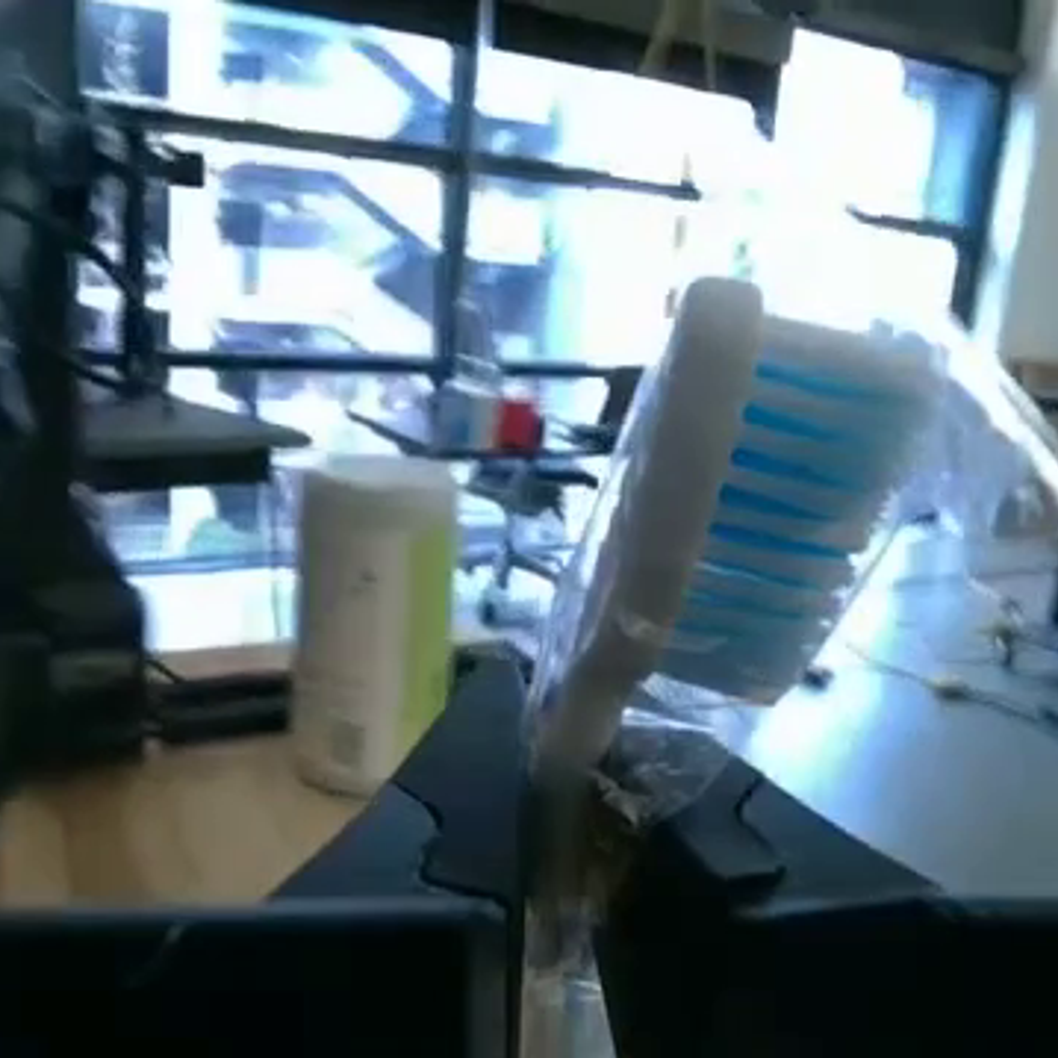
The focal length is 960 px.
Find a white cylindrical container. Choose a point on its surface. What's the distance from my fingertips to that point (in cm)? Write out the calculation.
Where the fingertips would meet: pixel (559, 692), depth ≈ 10.9 cm
White cylindrical container: pixel (375, 555), depth ≈ 59.1 cm
Forward = object depth - fingertip depth = 59.1 - 10.9 = 48.2 cm
Right of the fingertips ≈ -6.7 cm
Down from the fingertips ≈ -0.3 cm
Total distance = √(forward² + right² + down²) = √(48.2² + (-6.7)² + (-0.3)²) = 48.7 cm
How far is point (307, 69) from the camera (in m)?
3.60
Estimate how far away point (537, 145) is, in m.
3.97
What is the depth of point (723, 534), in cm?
7.1
